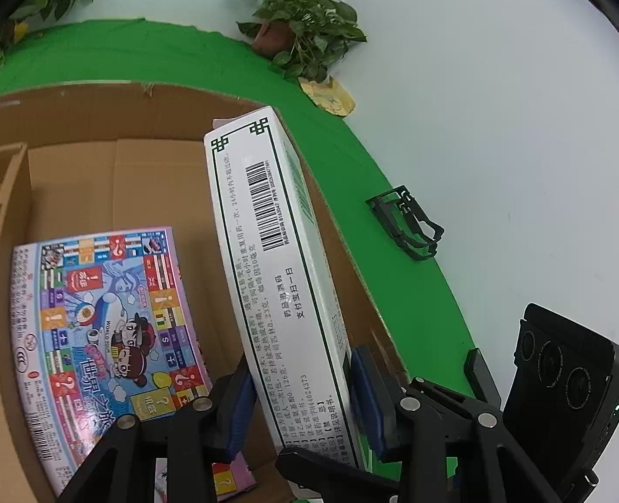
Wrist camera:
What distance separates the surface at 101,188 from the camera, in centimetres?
It's about 17.4 centimetres away.
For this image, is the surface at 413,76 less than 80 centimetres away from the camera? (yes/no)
Yes.
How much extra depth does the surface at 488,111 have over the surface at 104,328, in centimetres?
That's about 28.5 centimetres.
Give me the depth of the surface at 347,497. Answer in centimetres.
Maybe 6.8 centimetres.
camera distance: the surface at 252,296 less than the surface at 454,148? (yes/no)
Yes.
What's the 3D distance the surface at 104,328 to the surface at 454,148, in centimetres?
Somewhere around 59.4 centimetres.
